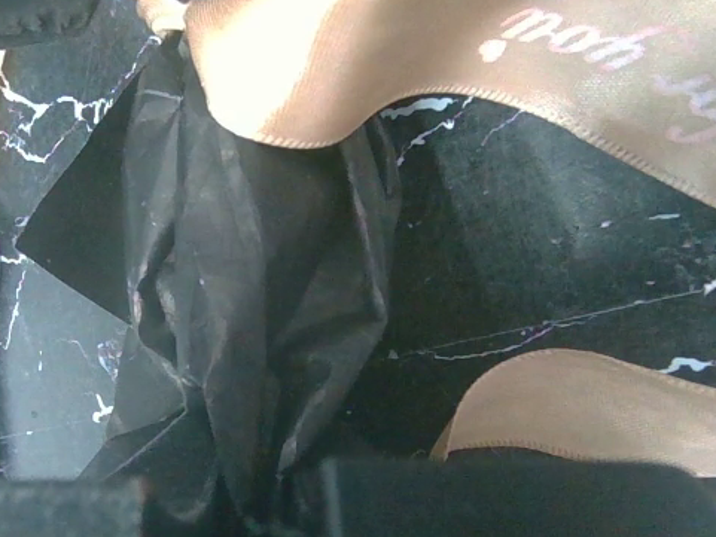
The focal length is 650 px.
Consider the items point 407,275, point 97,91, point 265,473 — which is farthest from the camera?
point 97,91

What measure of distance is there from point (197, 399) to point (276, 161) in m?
0.034

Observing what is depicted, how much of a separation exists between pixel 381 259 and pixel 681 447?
0.189ft

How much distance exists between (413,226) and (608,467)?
9.4cm

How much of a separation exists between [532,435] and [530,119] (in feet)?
0.184

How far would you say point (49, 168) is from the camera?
0.621 ft

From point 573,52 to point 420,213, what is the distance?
0.128 ft

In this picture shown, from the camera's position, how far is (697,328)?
0.353 ft

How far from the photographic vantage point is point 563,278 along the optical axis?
4.60 inches

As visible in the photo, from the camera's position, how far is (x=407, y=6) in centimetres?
8.5

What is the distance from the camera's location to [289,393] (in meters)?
0.083

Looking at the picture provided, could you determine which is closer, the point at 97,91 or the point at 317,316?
the point at 317,316

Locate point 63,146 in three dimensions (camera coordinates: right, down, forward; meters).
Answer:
(-0.088, -0.037, 0.184)

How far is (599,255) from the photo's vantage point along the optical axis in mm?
113

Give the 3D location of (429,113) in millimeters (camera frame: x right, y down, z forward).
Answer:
(13, -29, 124)

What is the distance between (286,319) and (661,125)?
6.4 cm

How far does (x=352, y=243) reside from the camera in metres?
0.095

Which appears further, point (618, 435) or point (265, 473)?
point (618, 435)

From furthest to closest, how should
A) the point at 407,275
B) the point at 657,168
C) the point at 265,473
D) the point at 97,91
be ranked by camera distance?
the point at 97,91, the point at 407,275, the point at 657,168, the point at 265,473

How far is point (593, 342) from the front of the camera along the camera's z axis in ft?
0.381

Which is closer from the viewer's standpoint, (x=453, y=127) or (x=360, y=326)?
(x=360, y=326)

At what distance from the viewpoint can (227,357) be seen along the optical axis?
7.7 cm

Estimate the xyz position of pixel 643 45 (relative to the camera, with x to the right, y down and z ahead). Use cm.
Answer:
(4.1, -3.3, 10.1)
